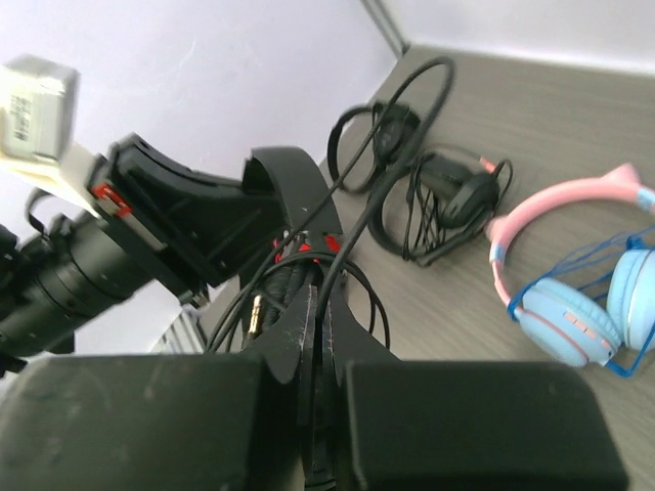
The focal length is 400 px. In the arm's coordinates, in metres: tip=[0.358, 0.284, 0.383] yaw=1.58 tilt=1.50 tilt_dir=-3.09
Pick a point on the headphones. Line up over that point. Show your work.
Headphones: at (580, 332)
Going straight down, the gripper lands at: (535, 437)
Error right in the picture ≈ 0.071 m
Error up in the picture ≈ 0.067 m
Picture right, in the arm's axes = (cos(yaw), sin(yaw)) = (cos(1.58), sin(1.58)) = (-0.009, 1.000)
Picture up, in the arm's axes = (-sin(yaw), cos(yaw)) = (-1.000, -0.009)
Move = error right × picture right + error up × picture up = 0.071 × (-0.009, 1.000) + 0.067 × (-1.000, -0.009) = (-0.068, 0.070) m
New position = tip + move = (0.358, 0.284) + (-0.068, 0.070) = (0.290, 0.354) m
Length of the move = √((-0.068)² + 0.070²) = 0.098 m
Lined up to begin with (within 0.02 m)? 0.098 ≥ 0.02, so no
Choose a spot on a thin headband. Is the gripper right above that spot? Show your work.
Thin headband: at (619, 184)
Going straight down, the gripper lands at: (535, 437)
Error right in the picture ≈ 0.155 m
Error up in the picture ≈ 0.226 m
Picture right, in the arm's axes = (cos(yaw), sin(yaw)) = (cos(1.58), sin(1.58)) = (-0.009, 1.000)
Picture up, in the arm's axes = (-sin(yaw), cos(yaw)) = (-1.000, -0.009)
Move = error right × picture right + error up × picture up = 0.155 × (-0.009, 1.000) + 0.226 × (-1.000, -0.009) = (-0.227, 0.153) m
New position = tip + move = (0.358, 0.284) + (-0.227, 0.153) = (0.131, 0.437) m
Length of the move = √((-0.227)² + 0.153²) = 0.274 m
Lined up (within 0.02 m)? 0.274 ≥ 0.02, so no
